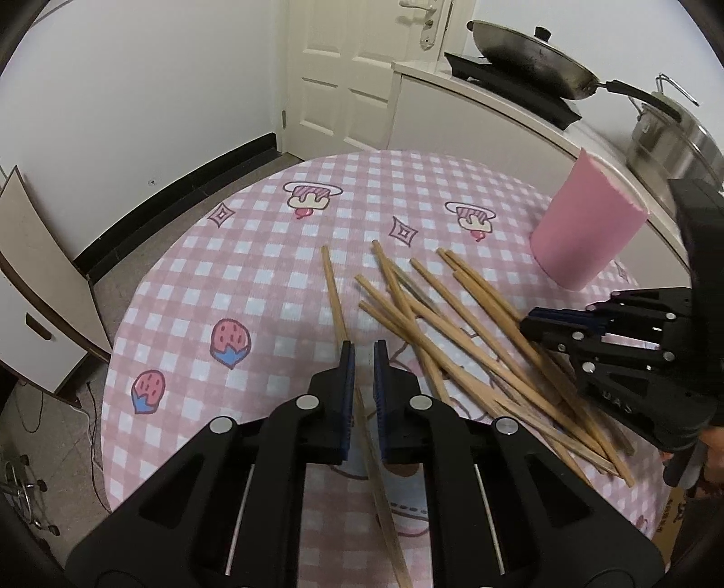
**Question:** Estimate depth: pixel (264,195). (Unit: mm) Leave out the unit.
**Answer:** 232

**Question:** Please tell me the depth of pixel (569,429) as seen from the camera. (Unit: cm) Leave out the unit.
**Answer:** 13.2

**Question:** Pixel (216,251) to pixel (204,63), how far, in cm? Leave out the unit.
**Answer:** 133.2

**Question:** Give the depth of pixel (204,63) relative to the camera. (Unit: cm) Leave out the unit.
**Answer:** 84.1

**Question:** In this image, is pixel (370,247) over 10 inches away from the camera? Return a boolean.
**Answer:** False

